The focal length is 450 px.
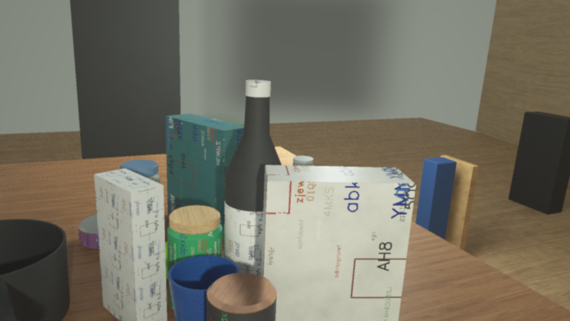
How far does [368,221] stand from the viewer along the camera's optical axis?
0.446 meters

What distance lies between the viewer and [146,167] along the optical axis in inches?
26.98

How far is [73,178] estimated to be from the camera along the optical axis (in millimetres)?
1081

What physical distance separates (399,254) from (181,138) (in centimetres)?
49.4

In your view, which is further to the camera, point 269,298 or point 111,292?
point 111,292

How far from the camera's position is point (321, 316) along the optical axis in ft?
1.546

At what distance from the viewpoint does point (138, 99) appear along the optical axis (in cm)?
227.2

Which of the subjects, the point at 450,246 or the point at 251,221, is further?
the point at 450,246

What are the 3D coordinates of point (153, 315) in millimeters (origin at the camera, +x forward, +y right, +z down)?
(543, -160, 189)

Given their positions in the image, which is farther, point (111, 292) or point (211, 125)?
point (211, 125)

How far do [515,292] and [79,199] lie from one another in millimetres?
844

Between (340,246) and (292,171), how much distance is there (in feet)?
0.296

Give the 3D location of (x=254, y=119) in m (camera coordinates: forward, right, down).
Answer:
(0.528, -0.037, -0.049)

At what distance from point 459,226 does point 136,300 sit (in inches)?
79.02

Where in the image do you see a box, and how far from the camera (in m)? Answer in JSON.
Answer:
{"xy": [199, 160], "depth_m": 0.796}

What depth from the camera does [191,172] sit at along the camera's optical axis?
81.9 cm

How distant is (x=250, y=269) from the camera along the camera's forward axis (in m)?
0.554

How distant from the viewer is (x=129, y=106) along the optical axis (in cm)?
226.3
